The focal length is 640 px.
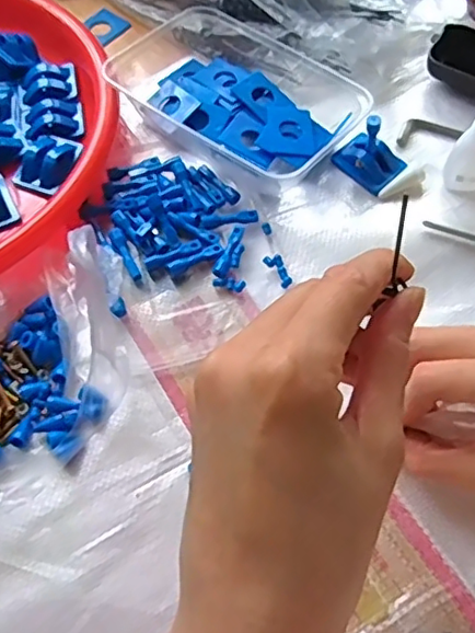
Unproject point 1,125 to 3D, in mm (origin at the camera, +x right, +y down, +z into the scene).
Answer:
(-166, -135, 447)

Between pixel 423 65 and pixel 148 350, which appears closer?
pixel 148 350

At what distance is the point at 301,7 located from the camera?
45.3 centimetres

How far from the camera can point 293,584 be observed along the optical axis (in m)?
0.185

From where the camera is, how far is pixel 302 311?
0.652ft

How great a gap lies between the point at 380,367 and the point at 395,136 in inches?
11.43

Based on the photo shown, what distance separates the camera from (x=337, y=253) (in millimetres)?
408

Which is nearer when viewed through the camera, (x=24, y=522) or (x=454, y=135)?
(x=24, y=522)

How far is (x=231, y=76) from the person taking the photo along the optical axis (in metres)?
0.471

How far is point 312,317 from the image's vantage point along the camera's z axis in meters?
0.195

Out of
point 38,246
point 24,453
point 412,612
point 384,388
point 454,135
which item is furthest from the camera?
point 454,135

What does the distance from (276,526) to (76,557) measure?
7.15 inches

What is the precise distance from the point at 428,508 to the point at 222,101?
0.302 m

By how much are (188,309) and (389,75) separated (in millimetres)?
251

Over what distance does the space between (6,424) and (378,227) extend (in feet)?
0.830

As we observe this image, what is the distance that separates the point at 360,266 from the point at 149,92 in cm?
32.7

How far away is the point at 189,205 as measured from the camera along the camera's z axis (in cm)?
41.8

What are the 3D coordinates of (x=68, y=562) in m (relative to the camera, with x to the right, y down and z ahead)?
(-0.082, 0.119, 0.329)

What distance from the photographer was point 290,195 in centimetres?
43.9

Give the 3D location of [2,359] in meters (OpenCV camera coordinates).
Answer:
(-0.132, 0.023, 0.370)

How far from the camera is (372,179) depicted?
43.3 cm

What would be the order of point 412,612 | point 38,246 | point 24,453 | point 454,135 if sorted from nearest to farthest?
point 412,612 < point 24,453 < point 38,246 < point 454,135

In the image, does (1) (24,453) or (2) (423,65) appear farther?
(2) (423,65)
